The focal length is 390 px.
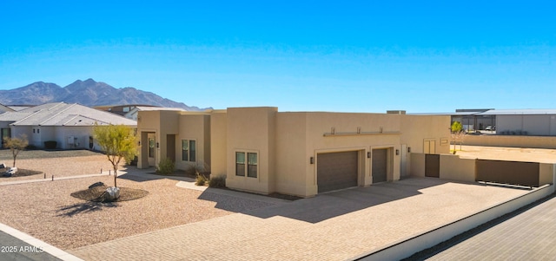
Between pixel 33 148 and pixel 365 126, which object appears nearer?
pixel 365 126

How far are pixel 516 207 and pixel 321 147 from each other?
7.87 meters

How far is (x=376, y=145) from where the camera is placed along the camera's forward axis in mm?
19938

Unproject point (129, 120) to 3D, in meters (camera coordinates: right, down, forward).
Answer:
(-17.69, -1.24, 46.38)

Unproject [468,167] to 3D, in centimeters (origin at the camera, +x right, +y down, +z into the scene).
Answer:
(1041, 204, 2133)

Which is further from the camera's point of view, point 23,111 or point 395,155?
point 23,111

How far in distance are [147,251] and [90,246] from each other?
1597 mm

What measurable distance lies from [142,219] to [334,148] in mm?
8792

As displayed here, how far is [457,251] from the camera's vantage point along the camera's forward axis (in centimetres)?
1003

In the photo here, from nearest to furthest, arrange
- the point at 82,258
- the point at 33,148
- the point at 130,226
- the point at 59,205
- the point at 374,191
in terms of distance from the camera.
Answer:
the point at 82,258 → the point at 130,226 → the point at 59,205 → the point at 374,191 → the point at 33,148

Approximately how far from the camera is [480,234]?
1155 centimetres

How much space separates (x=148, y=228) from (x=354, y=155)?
1083cm

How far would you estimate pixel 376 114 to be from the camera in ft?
65.4

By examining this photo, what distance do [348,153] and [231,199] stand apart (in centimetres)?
632

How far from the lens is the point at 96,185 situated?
17688mm

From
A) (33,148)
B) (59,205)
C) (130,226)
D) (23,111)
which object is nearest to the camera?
(130,226)

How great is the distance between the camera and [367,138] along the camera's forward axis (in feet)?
63.6

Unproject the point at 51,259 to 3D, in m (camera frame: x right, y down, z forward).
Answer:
(-5.25, 3.00, 9.05)

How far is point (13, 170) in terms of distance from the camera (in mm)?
22375

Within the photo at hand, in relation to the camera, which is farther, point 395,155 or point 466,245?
point 395,155

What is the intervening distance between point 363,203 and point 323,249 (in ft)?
19.9

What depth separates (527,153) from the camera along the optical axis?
35.7m

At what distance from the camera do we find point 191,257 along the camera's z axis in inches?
364
